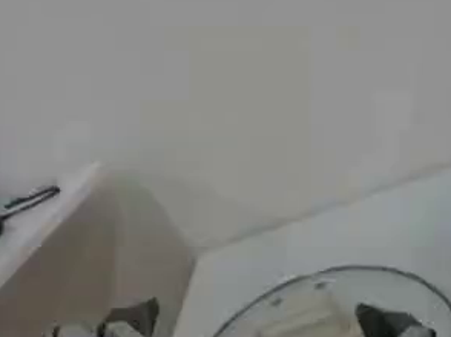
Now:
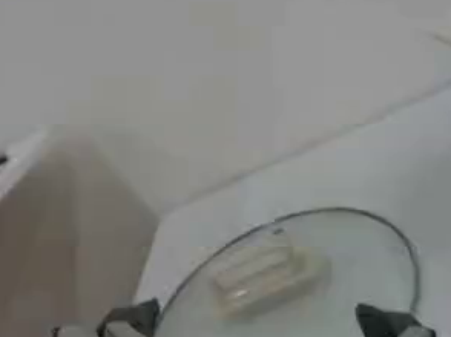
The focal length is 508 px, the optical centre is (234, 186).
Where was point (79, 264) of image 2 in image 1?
[113, 295]
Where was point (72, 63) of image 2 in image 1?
[128, 102]
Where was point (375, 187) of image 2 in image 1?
[419, 248]
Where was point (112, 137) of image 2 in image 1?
[159, 175]
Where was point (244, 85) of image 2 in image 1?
[292, 134]
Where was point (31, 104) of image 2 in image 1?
[85, 138]
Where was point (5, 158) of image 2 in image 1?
[58, 188]
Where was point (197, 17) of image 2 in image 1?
[252, 67]
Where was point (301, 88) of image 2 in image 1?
[348, 141]
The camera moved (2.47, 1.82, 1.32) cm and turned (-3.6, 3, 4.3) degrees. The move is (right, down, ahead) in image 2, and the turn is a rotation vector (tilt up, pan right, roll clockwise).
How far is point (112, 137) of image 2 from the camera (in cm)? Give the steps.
Match in image 1: (159, 175)
Lens distortion: small
With the camera's turn undone = (159, 175) rotated by (3.6, -3, -4.3) degrees = (130, 149)
Parallax in x = 130 - 112 = 18 px
Pixels from centre = 130 - 234 = -104 px
Depth = (focal length * move right - pixels from centre * move ahead) / parallax = (508 * 2.47 - (-104) * 1.32) / 18 = (1254.76 - (-137.28)) / 18 = 1392.04 / 18 = 77.3 cm
